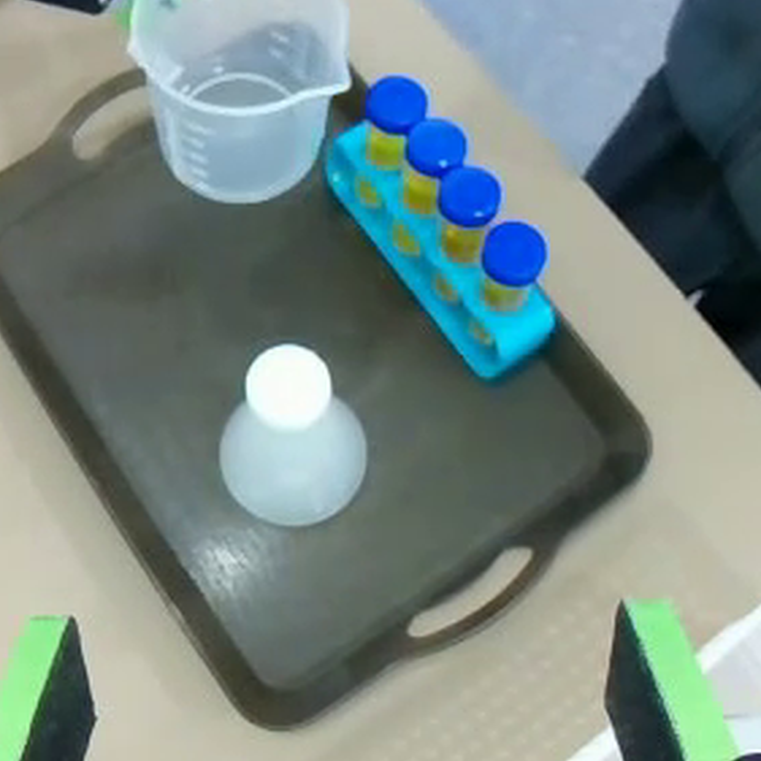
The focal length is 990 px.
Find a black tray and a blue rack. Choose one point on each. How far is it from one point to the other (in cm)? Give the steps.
Black tray: pixel (131, 291), depth ~ 60.8 cm
Blue rack: pixel (491, 339), depth ~ 56.6 cm
Offset in the image plane ~ 22.0 cm
Depth offset = 60.8 - 56.6 = 4.2 cm
Straight-line distance = sqrt(offset in the image plane**2 + depth offset**2) = sqrt(22.0**2 + 4.2**2) = 22.4 cm
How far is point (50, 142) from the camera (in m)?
0.618
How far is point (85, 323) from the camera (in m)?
0.600
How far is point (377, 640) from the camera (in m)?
0.535
